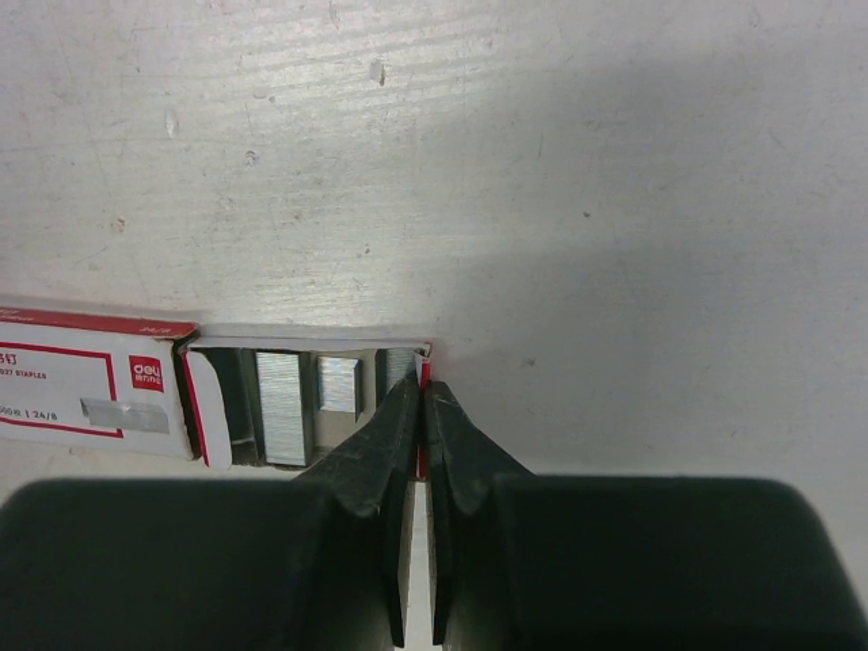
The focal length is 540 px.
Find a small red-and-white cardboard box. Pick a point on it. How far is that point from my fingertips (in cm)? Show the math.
Where the fingertips would meet: pixel (420, 391), depth ≈ 14.9 cm
Small red-and-white cardboard box: pixel (88, 380), depth ≈ 14.6 cm
Forward = object depth - fingertip depth = 14.6 - 14.9 = -0.3 cm
Right of the fingertips ≈ -9.1 cm
Down from the fingertips ≈ -0.3 cm
Distance = sqrt(forward^2 + right^2 + down^2) = sqrt((-0.3)^2 + (-9.1)^2 + (-0.3)^2) = 9.1 cm
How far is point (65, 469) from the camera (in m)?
0.174
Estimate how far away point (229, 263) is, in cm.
14.2
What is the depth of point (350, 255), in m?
0.137
